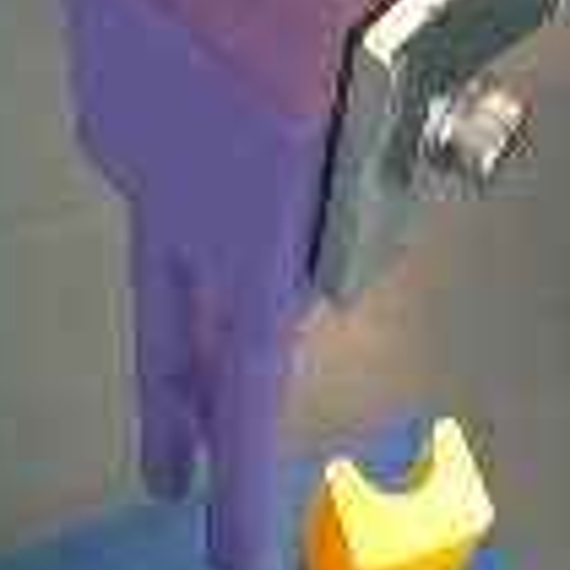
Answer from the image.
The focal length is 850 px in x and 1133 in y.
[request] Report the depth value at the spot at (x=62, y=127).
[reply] 45.8 cm
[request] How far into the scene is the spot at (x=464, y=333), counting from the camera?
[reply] 43.9 cm
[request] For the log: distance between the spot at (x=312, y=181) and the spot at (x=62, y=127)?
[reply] 34.4 cm
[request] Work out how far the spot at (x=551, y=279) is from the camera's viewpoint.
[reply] 46.3 cm
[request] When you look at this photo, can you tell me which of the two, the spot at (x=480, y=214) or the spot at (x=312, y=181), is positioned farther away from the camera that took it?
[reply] the spot at (x=480, y=214)
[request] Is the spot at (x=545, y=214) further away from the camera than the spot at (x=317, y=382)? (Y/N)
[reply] Y
